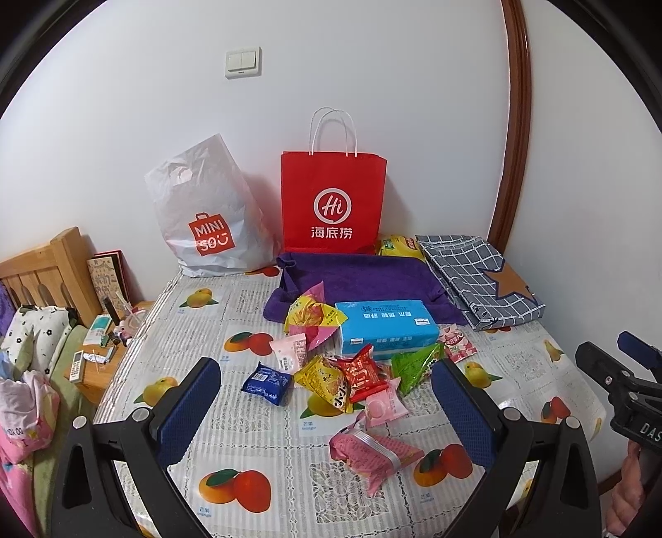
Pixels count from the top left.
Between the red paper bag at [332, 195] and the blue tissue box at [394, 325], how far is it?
0.320 metres

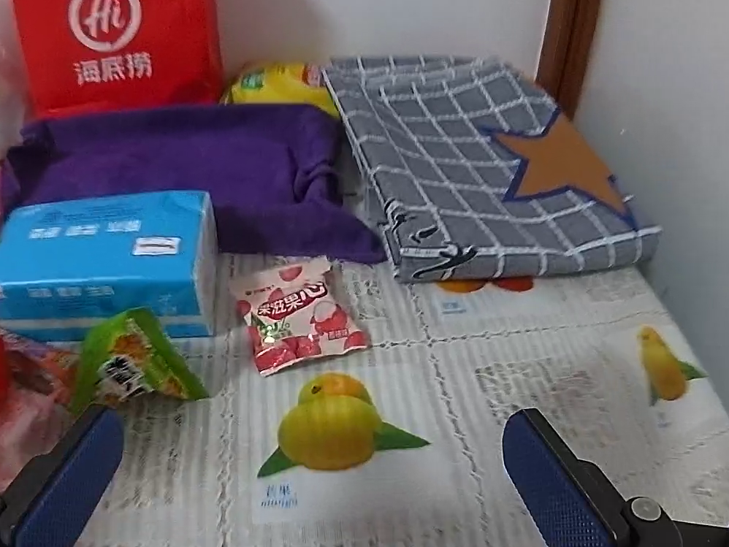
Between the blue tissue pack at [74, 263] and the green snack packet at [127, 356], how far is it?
0.076 metres

